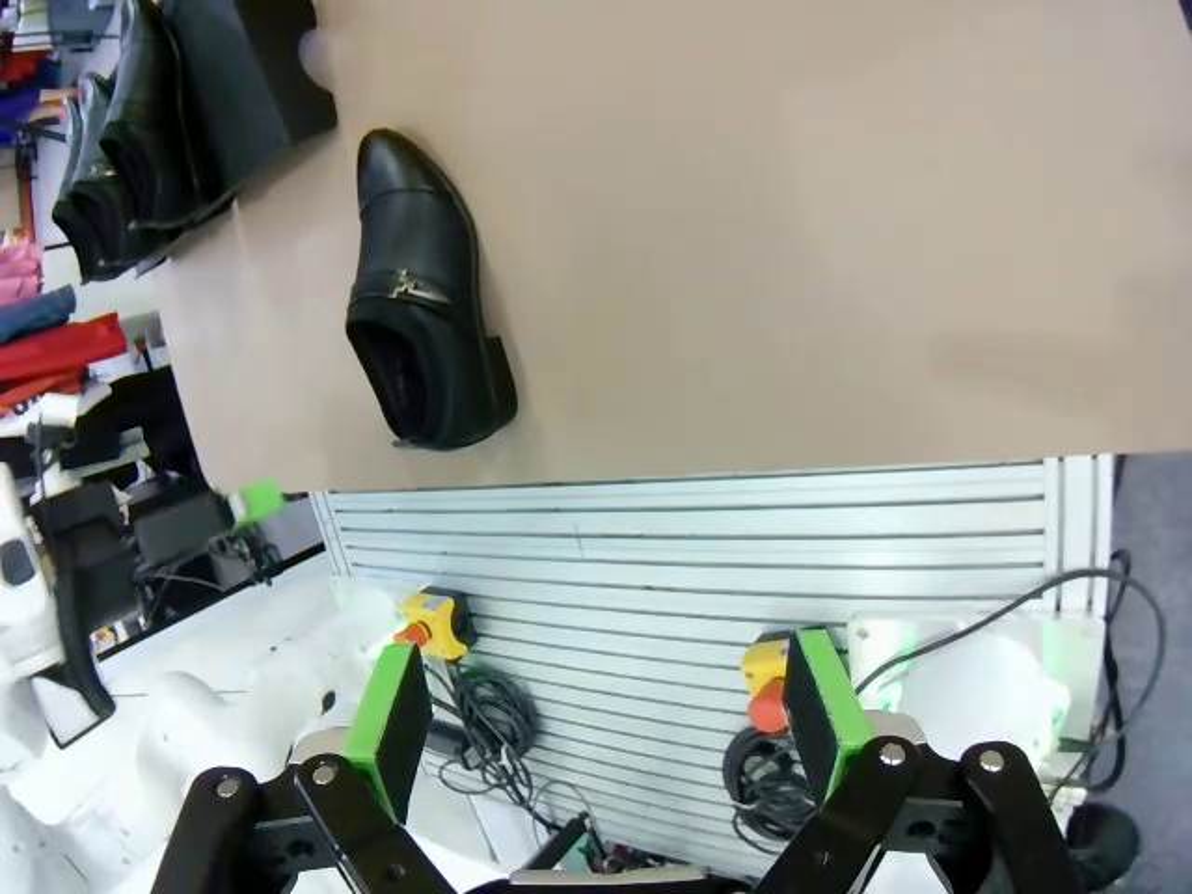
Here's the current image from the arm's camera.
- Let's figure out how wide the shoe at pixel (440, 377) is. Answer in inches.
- approx. 4.0 in
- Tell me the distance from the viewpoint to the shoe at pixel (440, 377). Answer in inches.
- approx. 18.8 in
